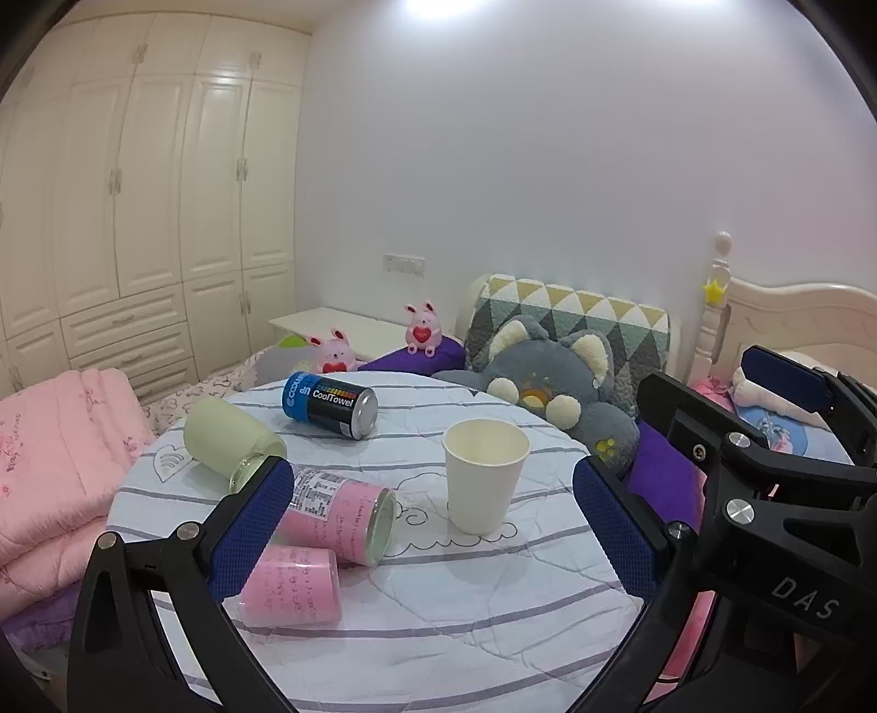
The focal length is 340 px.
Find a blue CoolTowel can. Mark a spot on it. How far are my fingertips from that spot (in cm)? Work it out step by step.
Where the fingertips would meet: pixel (430, 448), depth ~ 13.1 cm
Blue CoolTowel can: pixel (339, 407), depth ~ 37.9 cm
Forward = object depth - fingertip depth = 37.9 - 13.1 = 24.8 cm
Right of the fingertips ~ -10.5 cm
Down from the fingertips ~ 2.0 cm
Distance = sqrt(forward**2 + right**2 + down**2) = sqrt(24.8**2 + (-10.5)**2 + 2.0**2) = 27.0 cm
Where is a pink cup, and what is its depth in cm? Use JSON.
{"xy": [290, 588], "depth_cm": 16.2}
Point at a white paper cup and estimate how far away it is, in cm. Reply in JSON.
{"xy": [485, 451], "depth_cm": 30.6}
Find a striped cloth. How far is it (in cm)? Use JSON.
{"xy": [513, 620], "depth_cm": 18.6}
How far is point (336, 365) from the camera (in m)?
0.77
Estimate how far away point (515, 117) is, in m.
1.02
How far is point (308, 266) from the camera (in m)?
1.99
